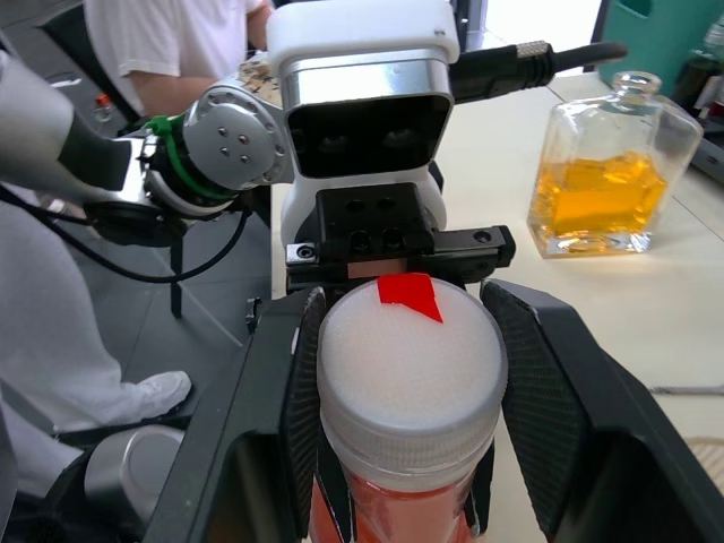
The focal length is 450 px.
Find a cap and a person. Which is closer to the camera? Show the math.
Cap: pixel (410, 361), depth ≈ 8.4 cm
Person: pixel (170, 44), depth ≈ 83.2 cm
Compare the depths: 8.4 < 83.2
Closer to the camera: cap
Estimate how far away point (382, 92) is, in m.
0.102
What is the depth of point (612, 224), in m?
0.343
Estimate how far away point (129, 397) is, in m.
0.964
